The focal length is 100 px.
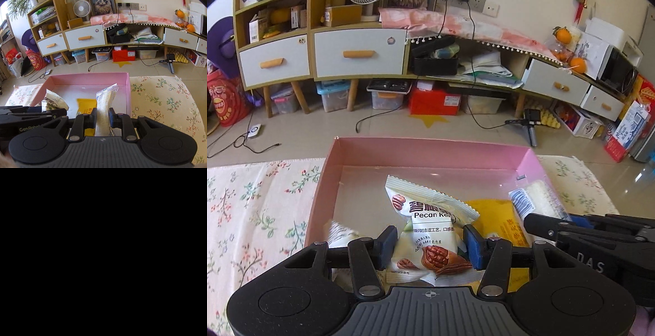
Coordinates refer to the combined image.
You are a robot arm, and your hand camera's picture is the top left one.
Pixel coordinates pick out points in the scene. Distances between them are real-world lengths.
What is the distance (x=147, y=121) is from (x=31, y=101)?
1.213ft

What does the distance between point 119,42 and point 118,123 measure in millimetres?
839

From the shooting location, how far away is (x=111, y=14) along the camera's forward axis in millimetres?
693

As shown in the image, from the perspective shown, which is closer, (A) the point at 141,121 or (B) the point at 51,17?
(A) the point at 141,121

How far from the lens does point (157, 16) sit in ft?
2.015

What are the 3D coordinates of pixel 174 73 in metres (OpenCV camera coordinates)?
(0.679, -0.137, 0.714)

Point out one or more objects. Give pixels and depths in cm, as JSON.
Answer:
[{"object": "small tripod", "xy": [170, 62], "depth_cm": 69.5}, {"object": "yellow snack pack", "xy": [85, 106], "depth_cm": 18.4}, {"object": "floral cloth", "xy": [161, 100], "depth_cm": 21.3}]

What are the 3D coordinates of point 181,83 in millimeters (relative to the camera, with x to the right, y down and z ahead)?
(258, -13, 236)

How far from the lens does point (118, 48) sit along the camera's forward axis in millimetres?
864

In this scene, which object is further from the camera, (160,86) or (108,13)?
(108,13)

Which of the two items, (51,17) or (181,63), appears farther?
(181,63)

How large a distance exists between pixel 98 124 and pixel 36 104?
0.208m

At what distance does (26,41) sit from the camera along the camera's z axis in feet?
2.585

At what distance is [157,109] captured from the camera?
0.200m

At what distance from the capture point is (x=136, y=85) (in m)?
0.264

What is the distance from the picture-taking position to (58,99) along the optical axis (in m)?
0.173

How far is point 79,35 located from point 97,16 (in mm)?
244

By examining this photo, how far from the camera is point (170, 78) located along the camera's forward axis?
260 mm
